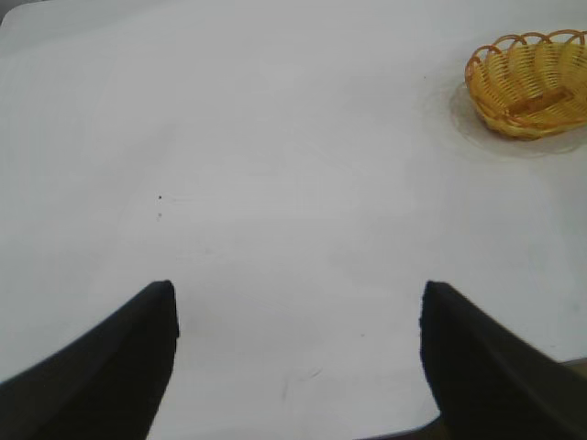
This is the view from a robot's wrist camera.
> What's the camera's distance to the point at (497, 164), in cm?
Approximately 44.1 cm.
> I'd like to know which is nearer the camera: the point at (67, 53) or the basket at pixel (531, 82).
The basket at pixel (531, 82) is closer.
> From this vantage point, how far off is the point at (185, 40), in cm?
About 56.7 cm.
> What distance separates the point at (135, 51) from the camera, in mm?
It's roughly 559 mm from the lens.
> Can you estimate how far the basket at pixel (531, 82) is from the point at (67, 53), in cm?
I get 51.4 cm.
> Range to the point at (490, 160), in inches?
The depth is 17.5 in.
